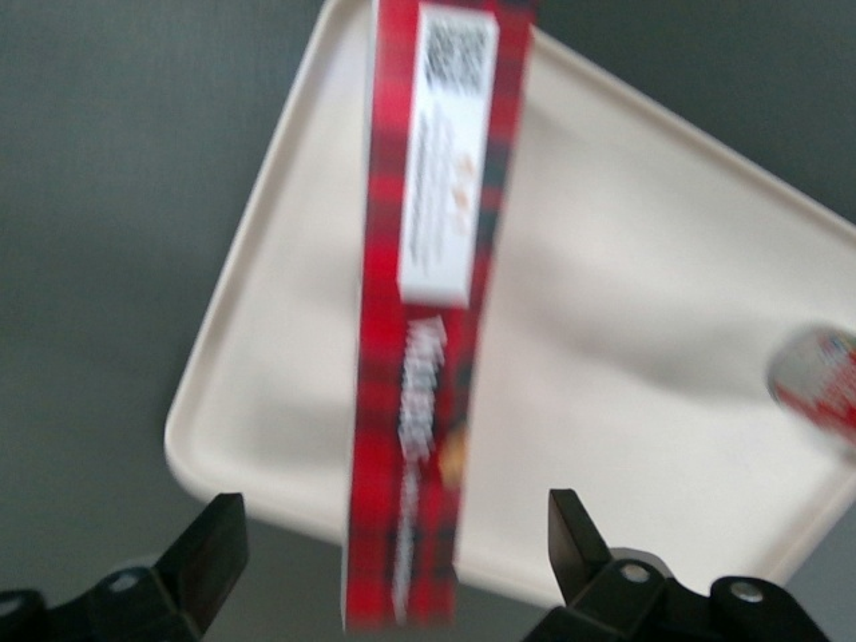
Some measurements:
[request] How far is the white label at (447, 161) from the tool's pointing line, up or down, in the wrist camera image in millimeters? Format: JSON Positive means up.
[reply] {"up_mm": 100}
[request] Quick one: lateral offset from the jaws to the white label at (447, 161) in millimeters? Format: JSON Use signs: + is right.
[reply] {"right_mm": 16}
